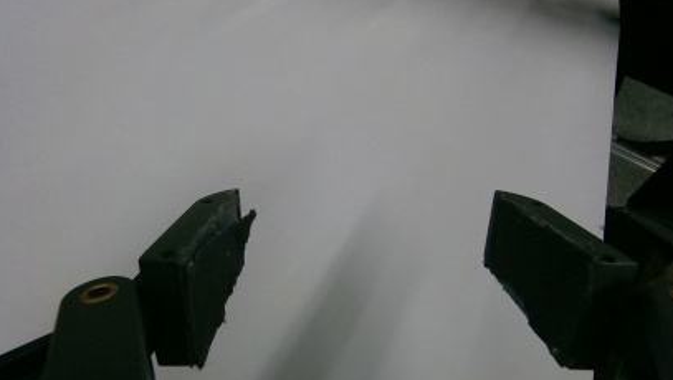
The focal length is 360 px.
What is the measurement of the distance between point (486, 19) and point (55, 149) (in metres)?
0.346

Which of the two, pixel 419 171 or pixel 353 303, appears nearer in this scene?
pixel 353 303

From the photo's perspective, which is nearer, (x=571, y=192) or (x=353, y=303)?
(x=353, y=303)

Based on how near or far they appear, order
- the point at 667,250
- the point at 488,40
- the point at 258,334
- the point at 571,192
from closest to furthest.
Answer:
the point at 258,334, the point at 571,192, the point at 488,40, the point at 667,250

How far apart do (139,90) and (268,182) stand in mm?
102

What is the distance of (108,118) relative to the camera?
0.200 metres

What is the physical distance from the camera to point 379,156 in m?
0.216

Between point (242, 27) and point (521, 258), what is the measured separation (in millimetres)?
251

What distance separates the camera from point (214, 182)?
0.188 meters

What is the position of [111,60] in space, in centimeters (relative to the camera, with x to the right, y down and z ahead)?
(-14.2, -8.2, 22.5)

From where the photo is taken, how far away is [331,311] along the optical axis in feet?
0.530

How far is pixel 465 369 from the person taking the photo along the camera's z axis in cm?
15.7

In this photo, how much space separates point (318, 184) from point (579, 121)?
0.210m

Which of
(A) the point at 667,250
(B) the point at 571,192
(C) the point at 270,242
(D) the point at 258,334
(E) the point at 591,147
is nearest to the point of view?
(D) the point at 258,334

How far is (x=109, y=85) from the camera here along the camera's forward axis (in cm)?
21.3

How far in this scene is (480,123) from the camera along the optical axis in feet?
0.812

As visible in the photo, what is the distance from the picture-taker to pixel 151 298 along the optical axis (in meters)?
0.066

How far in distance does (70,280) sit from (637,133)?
1.805 m

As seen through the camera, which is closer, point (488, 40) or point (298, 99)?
point (298, 99)

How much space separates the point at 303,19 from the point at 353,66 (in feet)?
0.209

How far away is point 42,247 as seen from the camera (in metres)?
0.156

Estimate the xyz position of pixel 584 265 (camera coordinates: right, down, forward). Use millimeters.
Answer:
(48, 14, 69)

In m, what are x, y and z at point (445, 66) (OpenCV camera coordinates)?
(0.084, -0.095, 0.277)
